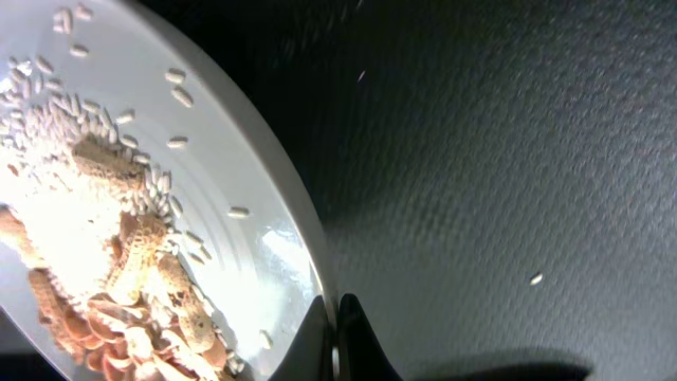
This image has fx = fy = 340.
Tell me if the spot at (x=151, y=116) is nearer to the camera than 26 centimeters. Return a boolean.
true
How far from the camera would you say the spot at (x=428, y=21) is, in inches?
Roughly 5.3 inches.
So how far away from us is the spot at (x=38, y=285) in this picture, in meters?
Roughly 0.150 meters.
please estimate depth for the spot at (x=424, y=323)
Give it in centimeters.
The depth is 19.6 centimeters.
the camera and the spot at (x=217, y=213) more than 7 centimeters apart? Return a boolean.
true
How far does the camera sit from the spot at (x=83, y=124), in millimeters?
Looks like 118 millimeters.
